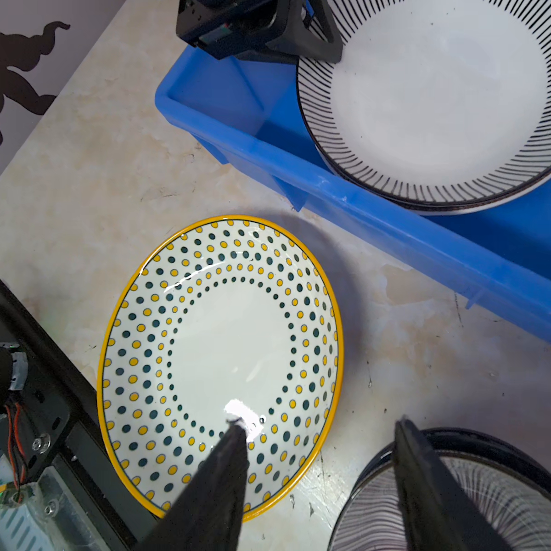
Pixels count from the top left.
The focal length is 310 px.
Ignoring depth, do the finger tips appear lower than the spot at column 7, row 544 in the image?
No
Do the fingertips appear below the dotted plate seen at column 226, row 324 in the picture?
Yes
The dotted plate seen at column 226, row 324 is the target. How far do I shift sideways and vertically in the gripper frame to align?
Left 7.8 centimeters, down 7.9 centimeters
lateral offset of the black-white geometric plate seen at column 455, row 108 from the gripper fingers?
Right 11.0 centimeters
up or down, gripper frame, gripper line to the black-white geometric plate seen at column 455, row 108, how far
Up 7.9 centimeters
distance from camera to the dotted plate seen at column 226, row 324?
Approx. 26.9 centimeters
